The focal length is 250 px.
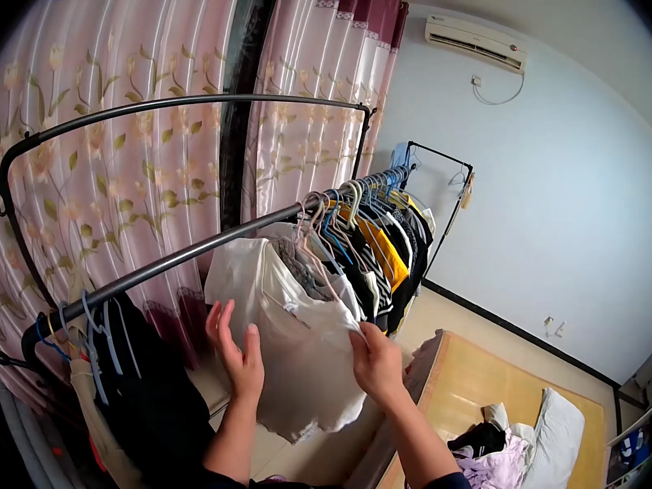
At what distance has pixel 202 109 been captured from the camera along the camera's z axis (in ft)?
2.25

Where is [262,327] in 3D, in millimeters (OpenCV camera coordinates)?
(-130, 169, 481)

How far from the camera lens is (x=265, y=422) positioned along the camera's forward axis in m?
0.65

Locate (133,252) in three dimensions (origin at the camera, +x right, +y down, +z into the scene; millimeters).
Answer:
(-715, 26, 733)

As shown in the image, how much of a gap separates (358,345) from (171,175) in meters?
0.79

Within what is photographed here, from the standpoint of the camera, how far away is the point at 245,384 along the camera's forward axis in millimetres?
300

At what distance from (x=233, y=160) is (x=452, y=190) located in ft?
5.20

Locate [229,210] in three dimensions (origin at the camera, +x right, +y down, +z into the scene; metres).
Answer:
(-0.478, -0.172, 1.180)

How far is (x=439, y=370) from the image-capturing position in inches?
39.85

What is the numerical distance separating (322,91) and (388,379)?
4.343ft

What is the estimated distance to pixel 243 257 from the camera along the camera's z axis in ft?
1.49

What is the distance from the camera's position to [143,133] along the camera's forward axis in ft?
1.70

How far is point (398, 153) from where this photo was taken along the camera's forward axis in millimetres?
1866

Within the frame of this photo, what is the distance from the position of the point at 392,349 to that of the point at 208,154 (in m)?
0.84

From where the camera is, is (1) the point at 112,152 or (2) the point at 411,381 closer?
(1) the point at 112,152

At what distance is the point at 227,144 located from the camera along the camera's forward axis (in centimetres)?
104.1

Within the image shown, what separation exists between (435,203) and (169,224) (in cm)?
188.9

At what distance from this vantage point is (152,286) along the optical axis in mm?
854

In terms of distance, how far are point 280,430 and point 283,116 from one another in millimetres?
1207
